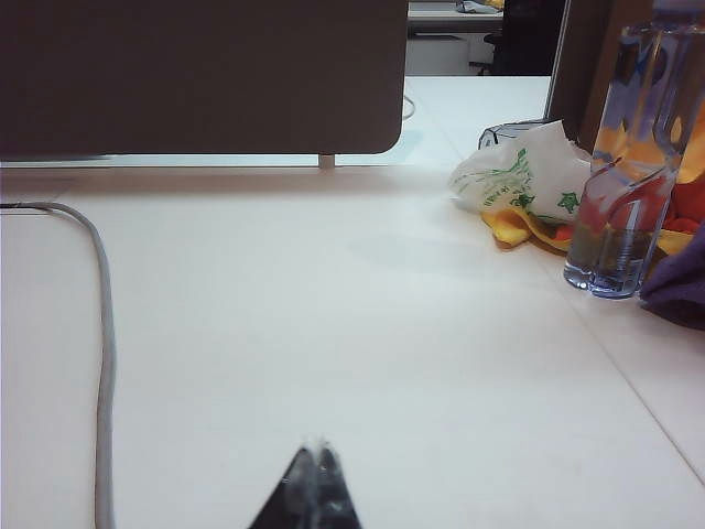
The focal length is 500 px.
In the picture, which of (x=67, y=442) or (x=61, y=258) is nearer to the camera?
(x=67, y=442)

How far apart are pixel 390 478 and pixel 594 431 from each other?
0.411ft

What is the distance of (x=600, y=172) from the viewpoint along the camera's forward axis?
38.0cm

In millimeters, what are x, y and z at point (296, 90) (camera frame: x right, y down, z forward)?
(-75, -209, 611)

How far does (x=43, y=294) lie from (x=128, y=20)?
33.0 centimetres

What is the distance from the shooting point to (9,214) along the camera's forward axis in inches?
21.89

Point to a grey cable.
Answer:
(105, 332)

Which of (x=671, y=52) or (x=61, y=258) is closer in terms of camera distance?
(x=671, y=52)

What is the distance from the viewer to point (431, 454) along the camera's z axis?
0.919ft

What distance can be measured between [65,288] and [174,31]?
31.9 centimetres

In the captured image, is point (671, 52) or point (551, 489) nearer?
point (551, 489)

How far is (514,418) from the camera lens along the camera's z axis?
30.3 centimetres

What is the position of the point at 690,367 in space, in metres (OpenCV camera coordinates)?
(0.226, 0.071, 0.343)

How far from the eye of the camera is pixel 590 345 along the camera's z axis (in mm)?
363

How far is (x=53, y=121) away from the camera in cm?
62.3

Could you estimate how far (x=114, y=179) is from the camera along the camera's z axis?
0.653 metres

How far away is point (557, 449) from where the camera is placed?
0.283m

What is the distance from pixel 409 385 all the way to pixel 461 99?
88.0cm
